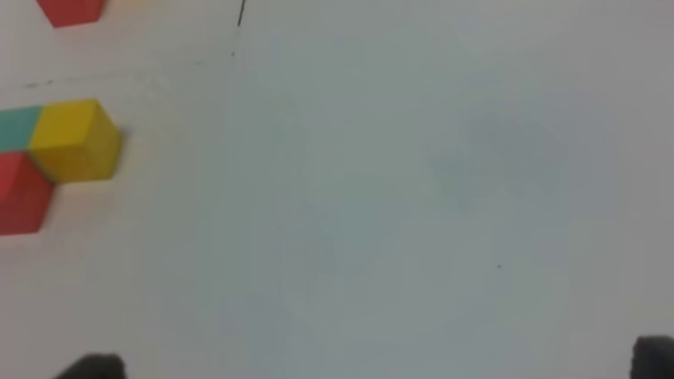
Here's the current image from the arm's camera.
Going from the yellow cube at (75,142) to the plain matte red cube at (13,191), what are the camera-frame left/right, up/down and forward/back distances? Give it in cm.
left 3.3 centimetres, down 2.9 centimetres, back 0.7 centimetres
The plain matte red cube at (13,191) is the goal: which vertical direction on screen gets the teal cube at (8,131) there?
down
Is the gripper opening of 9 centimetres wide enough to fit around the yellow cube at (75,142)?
yes
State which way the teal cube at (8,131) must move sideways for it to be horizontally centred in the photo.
right
